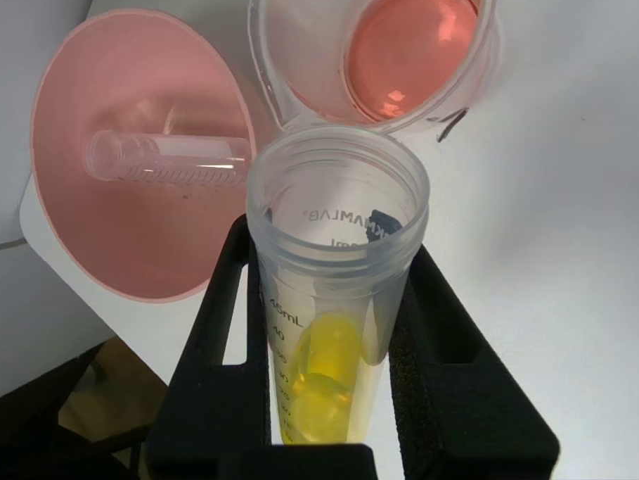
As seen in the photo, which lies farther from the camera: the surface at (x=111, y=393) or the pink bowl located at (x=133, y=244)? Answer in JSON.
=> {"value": "surface at (x=111, y=393)"}
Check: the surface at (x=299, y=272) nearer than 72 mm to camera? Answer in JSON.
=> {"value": false}
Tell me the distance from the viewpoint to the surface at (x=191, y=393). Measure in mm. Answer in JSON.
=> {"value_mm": 71}
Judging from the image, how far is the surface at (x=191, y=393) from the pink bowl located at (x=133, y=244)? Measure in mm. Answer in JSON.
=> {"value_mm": 231}
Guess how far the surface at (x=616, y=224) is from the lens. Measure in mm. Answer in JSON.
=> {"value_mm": 229}
